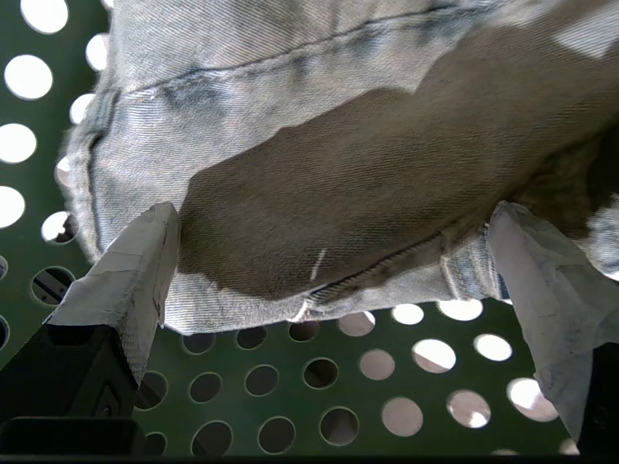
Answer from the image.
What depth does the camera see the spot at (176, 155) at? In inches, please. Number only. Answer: 6.3
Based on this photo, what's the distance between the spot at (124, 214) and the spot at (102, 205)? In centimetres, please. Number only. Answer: 0.9
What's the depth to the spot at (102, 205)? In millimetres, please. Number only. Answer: 161
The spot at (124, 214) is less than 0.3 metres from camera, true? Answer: Yep.
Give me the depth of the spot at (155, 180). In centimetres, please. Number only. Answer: 16.1
